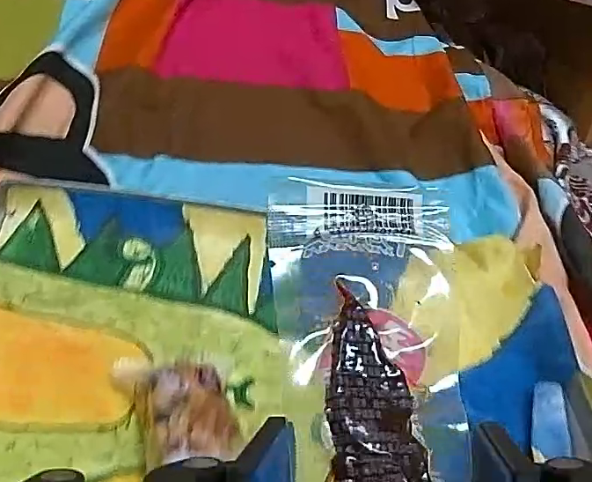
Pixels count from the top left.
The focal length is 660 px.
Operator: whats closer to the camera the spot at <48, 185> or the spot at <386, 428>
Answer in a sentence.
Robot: Of the spot at <48, 185> and the spot at <386, 428>, nearest the camera position is the spot at <386, 428>.
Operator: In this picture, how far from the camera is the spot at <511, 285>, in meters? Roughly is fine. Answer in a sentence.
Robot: The camera is separated from the spot at <511, 285> by 0.41 m.
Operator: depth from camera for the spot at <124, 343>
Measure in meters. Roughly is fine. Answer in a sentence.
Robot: In camera coordinates, the spot at <124, 343> has a depth of 0.35 m.
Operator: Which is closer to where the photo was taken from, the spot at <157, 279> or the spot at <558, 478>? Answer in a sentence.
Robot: Weighing the spot at <157, 279> against the spot at <558, 478> for camera distance, the nearer is the spot at <558, 478>.
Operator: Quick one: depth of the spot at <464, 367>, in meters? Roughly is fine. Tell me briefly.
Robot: The camera depth at the spot at <464, 367> is 0.38 m.
